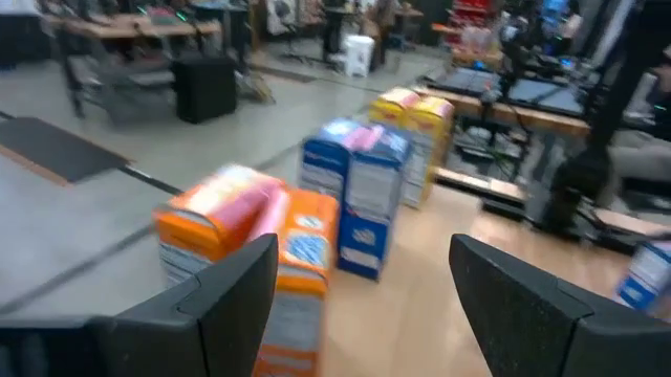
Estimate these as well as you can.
What's the camera's distance to the spot at [115, 254] in m?
1.69 m
How much distance separates the camera from the spot at [103, 17] in m?
2.87 m
Along the viewing direction, how far away is the spot at [276, 97] in m?
4.35 m
what depth is the spot at [69, 106] at
[m]
3.39 m
Can you tell me which is farther away, the spot at [652, 208] or the spot at [129, 38]?
the spot at [129, 38]
If you measured straight from the spot at [103, 17] to the spot at [129, 38] with a ruler, what would you get in m?
0.23 m
Work out how far the spot at [152, 137] is from the camera's viewpoint. [m]
2.97 m
